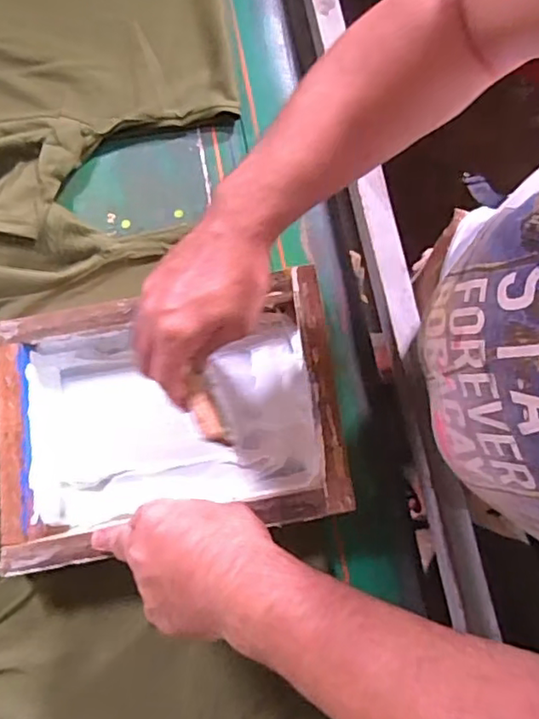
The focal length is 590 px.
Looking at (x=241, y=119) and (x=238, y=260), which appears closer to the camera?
(x=238, y=260)

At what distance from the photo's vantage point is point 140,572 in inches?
17.04

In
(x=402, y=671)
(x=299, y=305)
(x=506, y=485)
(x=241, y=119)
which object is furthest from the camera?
(x=241, y=119)

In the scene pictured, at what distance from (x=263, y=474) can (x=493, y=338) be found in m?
0.268

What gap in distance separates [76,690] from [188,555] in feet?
0.770

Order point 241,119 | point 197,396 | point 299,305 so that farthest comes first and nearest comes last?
point 241,119, point 299,305, point 197,396

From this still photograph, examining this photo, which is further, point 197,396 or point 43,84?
point 43,84

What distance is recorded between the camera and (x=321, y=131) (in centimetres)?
40.2

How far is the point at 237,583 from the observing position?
0.383 metres

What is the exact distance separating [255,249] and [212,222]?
0.039 metres

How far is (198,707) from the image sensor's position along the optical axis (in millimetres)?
544

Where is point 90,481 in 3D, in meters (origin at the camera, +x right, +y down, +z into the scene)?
(-0.167, 0.111, 0.573)

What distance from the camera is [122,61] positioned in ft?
2.046

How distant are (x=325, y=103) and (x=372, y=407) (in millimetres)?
292

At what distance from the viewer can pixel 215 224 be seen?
42.8 cm

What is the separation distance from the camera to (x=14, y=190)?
23.18 inches

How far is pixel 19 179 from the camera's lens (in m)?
0.592

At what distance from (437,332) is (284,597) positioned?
219mm

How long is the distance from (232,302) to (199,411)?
0.089 m

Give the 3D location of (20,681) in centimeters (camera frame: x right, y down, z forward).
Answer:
(-21.4, 27.3, 55.0)

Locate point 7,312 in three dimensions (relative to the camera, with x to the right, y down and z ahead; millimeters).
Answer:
(-259, -49, 588)

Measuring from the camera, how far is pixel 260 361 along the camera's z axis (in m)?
0.585

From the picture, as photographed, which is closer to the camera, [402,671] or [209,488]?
[402,671]
